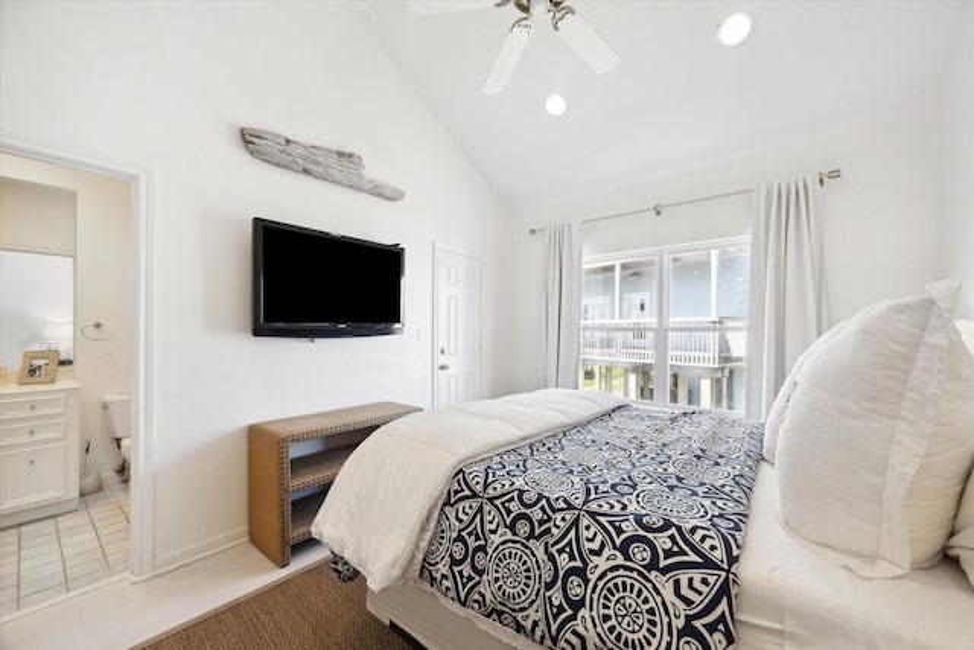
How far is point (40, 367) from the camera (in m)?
2.613
